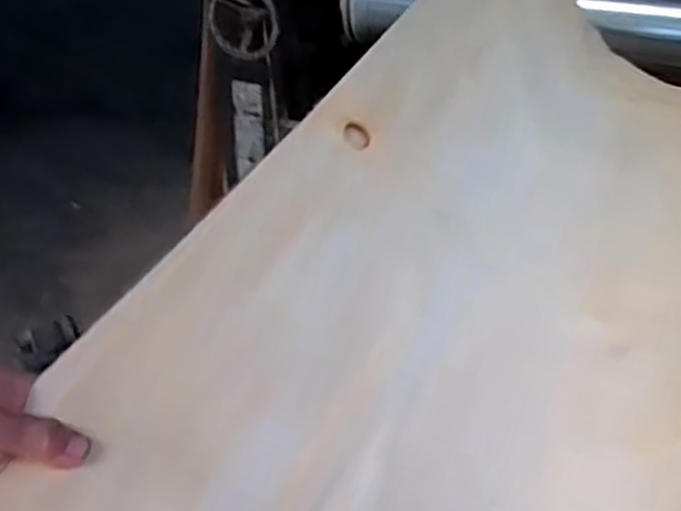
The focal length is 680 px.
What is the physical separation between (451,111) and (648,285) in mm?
301

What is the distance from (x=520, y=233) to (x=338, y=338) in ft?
1.04

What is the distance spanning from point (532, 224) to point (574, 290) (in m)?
0.09

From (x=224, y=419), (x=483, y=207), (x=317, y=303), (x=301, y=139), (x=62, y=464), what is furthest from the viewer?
(x=483, y=207)

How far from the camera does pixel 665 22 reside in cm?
128.5

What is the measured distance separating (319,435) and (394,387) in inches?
3.90

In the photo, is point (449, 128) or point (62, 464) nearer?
point (62, 464)

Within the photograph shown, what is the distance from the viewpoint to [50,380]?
42.0cm

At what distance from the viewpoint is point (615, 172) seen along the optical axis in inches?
35.74

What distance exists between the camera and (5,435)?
372mm

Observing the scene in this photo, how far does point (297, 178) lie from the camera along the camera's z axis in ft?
2.04

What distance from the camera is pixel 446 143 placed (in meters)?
0.78

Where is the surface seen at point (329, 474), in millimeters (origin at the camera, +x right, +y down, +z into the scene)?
(-7, 154, 487)

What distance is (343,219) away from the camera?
63.3 cm

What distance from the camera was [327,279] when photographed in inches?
22.88

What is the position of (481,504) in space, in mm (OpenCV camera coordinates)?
(116, 204, 564)

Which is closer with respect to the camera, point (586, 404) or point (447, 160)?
point (586, 404)

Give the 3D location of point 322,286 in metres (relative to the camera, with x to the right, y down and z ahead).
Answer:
(-0.014, 0.025, 0.573)

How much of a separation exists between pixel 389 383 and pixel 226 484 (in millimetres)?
179

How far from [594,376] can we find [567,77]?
0.52 m

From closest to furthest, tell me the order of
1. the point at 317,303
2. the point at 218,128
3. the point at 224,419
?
the point at 224,419 → the point at 317,303 → the point at 218,128

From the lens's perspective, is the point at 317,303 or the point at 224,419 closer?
the point at 224,419

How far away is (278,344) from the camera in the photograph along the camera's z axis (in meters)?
0.52
